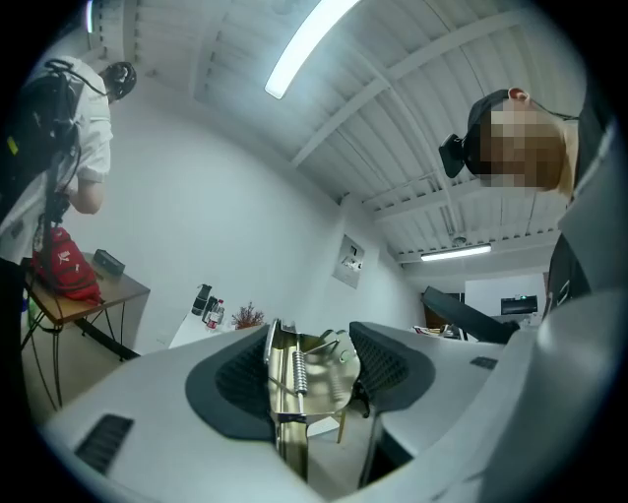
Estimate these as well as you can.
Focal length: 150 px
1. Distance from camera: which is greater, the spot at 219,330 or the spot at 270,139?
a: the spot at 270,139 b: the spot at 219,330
a
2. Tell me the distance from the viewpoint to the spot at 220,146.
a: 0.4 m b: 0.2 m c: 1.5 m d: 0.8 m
c
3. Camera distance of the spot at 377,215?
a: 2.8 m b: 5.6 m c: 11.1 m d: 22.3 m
a
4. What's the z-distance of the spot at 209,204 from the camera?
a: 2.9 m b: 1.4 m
b
